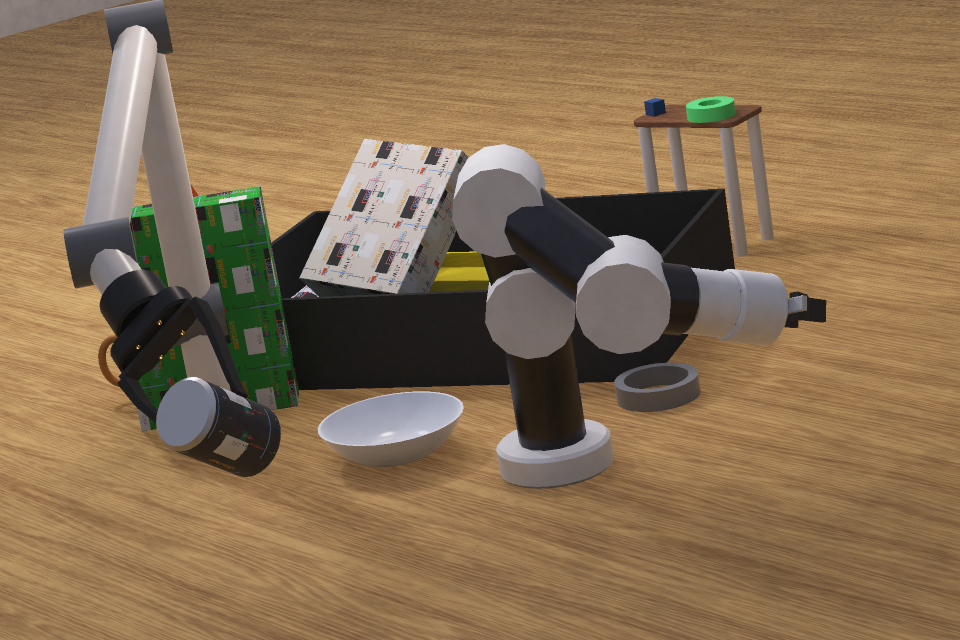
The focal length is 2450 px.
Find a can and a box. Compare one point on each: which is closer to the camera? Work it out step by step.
Can: pixel (218, 427), depth ≈ 234.3 cm
Box: pixel (387, 222), depth ≈ 310.9 cm
Compare the depths: 234.3 < 310.9
Answer: can
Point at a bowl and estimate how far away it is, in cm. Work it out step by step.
Position in the image: (392, 427)
Edges: (324, 441), (459, 419)
Apparent size = √((459 − 324)² + (441 − 419)²) = 137 px
True size ≈ 15.3 cm
Depth = focal length × true size / apparent size = 2450 × 15.3 / 137 = 273.6 cm
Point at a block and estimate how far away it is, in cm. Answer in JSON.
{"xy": [655, 107], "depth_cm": 337.7}
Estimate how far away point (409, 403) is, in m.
2.87
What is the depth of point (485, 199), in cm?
255.0
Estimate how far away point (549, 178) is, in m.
3.91
